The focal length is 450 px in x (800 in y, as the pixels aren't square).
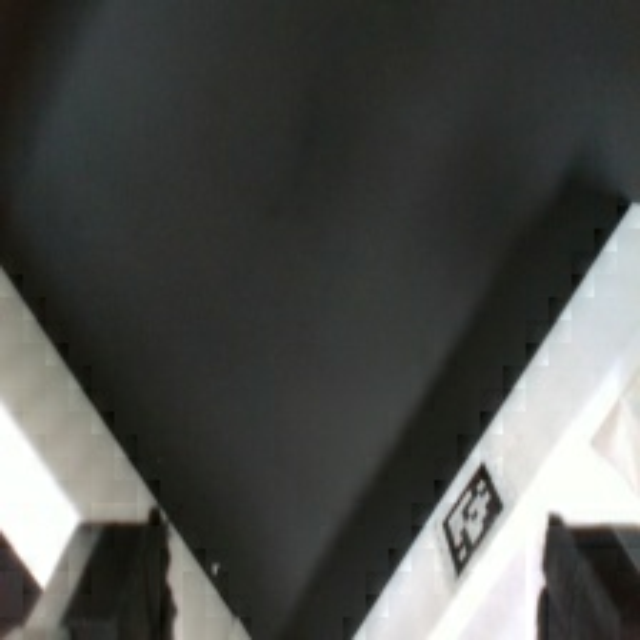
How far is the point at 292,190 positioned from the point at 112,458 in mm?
85

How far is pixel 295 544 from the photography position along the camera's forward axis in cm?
17.5

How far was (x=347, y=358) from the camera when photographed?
6.54 inches

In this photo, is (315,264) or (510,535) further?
(315,264)

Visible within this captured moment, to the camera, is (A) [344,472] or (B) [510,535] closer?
(B) [510,535]

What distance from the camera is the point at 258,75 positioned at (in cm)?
15.3

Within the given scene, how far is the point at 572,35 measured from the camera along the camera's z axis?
151 mm

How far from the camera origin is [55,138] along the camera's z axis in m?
0.156

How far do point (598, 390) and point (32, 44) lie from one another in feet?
0.629

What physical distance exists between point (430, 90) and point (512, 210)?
0.038m

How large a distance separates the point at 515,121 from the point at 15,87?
170mm

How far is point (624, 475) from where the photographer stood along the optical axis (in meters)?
0.167

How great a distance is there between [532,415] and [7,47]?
0.624ft

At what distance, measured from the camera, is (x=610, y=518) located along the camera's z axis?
0.172 m

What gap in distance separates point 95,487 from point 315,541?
7.9 cm

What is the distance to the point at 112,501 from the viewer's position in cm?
15.5

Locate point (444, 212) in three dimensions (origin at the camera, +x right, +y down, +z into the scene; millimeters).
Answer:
(42, -20, 159)

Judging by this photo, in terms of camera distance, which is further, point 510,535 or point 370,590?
point 370,590

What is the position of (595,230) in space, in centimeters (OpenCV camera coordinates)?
(9.5, -1.7, 15.9)

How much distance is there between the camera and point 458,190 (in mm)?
158

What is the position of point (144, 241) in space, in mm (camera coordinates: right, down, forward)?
(-64, -15, 161)
